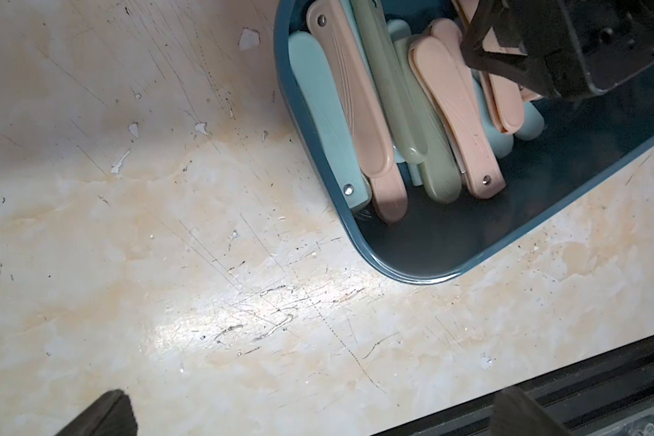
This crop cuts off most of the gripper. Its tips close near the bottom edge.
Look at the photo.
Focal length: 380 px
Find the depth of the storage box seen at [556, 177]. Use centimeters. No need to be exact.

Approximately 23 centimeters.

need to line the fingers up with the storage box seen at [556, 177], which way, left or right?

Right for the storage box seen at [556, 177].

